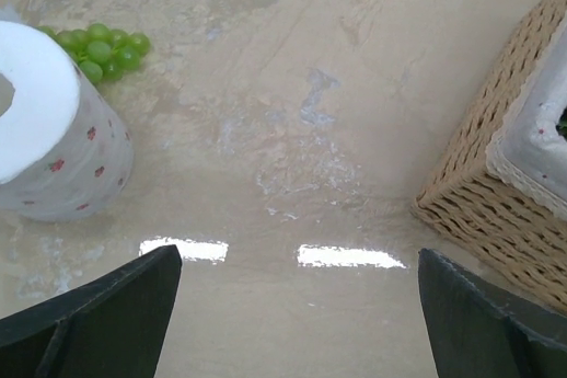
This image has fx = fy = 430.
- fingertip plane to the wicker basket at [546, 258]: 0.08 m.
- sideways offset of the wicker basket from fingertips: 0.17 m right.
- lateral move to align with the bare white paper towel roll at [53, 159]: 0.15 m left.
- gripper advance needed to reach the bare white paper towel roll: 0.10 m.
